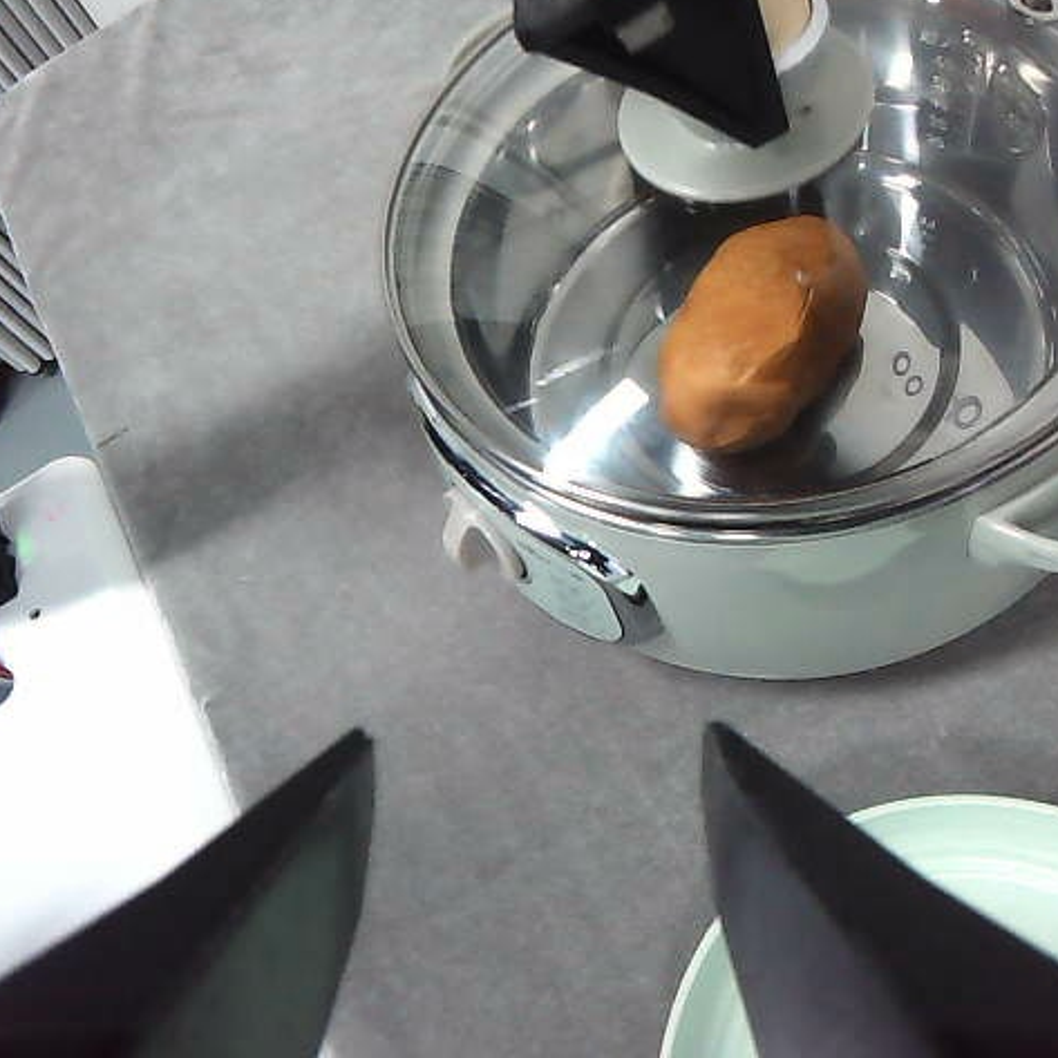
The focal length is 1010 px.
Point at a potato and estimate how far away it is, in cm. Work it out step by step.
Pixel: (761, 336)
Edge pixels: (695, 445), (828, 223)
Size in pixels = sqrt((828 - 695)**2 + (445 - 223)**2) = 259 px
True size ~ 8.8 cm
Distance from the camera = focal length * true size / size in pixels = 1010 * 8.8 / 259 = 34.3 cm
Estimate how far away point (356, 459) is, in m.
0.478
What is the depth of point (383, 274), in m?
0.335
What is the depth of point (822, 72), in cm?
27.2
